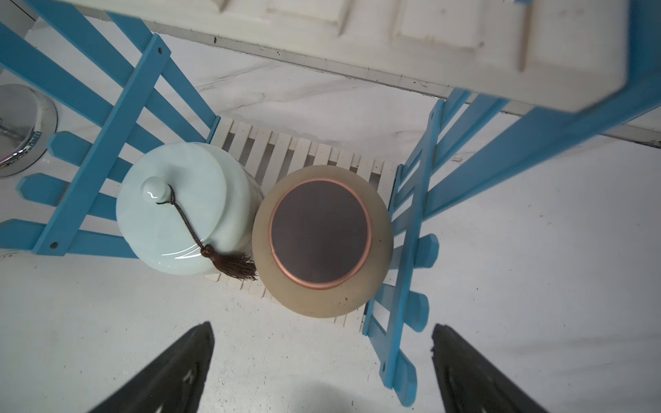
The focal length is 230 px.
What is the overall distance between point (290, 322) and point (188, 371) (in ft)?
0.768

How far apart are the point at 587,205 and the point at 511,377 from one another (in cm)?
23.9

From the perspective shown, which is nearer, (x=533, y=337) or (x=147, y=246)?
(x=147, y=246)

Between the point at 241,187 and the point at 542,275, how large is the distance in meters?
0.381

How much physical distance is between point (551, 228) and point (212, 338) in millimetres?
415

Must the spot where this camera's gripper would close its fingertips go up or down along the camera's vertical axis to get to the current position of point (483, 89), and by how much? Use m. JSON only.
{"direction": "up", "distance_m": 0.080}

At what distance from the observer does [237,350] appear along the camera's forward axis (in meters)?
0.292

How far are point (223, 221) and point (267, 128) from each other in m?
0.186

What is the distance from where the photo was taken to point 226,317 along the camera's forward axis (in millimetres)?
301

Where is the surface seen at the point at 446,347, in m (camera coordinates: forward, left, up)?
(0.085, -0.046, -0.048)

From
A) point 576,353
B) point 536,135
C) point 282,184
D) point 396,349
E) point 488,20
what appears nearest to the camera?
point 488,20

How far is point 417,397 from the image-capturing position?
0.272m

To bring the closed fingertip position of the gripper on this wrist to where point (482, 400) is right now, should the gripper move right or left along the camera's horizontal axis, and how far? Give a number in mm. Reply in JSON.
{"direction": "right", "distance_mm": 47}

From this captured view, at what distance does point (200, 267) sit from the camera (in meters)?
0.210

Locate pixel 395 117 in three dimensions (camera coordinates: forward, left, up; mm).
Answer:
(355, -113, 128)

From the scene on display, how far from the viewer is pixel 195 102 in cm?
30.4

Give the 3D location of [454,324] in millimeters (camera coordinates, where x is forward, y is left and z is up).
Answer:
(288, -166, -137)

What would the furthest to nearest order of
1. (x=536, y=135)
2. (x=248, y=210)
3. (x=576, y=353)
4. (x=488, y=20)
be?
1. (x=576, y=353)
2. (x=248, y=210)
3. (x=536, y=135)
4. (x=488, y=20)

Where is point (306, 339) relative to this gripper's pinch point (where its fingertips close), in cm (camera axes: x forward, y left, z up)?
(19.6, 1.9, -10.5)

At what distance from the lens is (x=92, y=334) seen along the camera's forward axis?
0.303m

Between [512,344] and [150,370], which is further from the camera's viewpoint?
[512,344]

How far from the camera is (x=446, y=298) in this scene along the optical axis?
0.969 feet

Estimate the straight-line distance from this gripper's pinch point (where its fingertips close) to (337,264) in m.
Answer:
0.062

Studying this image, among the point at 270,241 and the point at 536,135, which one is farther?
the point at 270,241

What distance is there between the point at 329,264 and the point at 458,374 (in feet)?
0.290

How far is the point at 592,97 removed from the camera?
0.055 metres

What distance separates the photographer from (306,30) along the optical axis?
0.200ft
